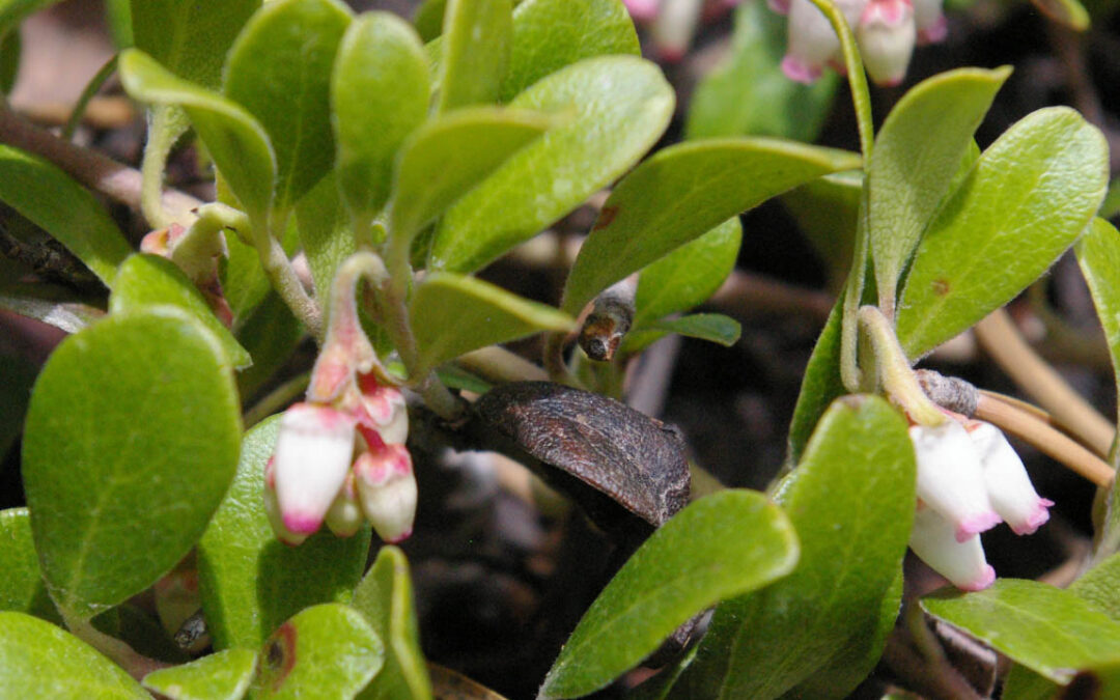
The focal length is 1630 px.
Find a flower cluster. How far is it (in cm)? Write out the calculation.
Position in the image: (343, 439)
Opposite edges: (336, 533), (359, 253)
Apparent size = √((359 - 336)² + (533 - 253)²) = 281 px
Actual size ≈ 1.3 cm
Distance = focal length × actual size / apparent size = 1630 × 1.3 / 281 = 7.5 cm
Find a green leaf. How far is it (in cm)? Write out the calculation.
Position in the image: (128, 452)
Opposite edges: (79, 616), (170, 307)
Apparent size = √((170 - 79)² + (616 - 307)²) = 322 px
Actual size ≈ 1.4 cm
Distance = focal length × actual size / apparent size = 1630 × 1.4 / 322 = 7.1 cm
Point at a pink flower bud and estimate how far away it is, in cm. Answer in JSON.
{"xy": [310, 464], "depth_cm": 7.1}
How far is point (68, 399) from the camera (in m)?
0.070
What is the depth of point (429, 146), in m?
0.066
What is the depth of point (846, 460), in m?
0.072
